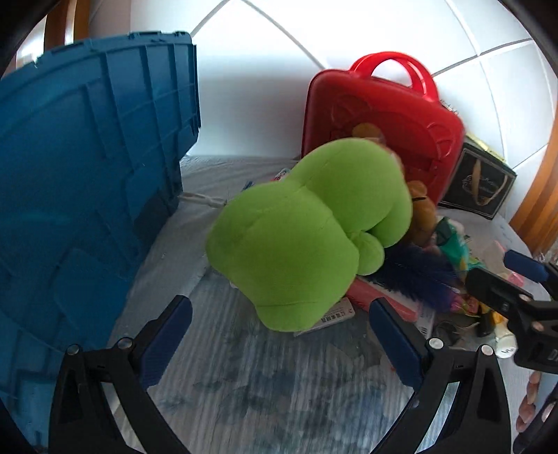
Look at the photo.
**Question:** will need to grip the green plush, how wide is it
(in millimeters)
**Answer:** 99 millimeters

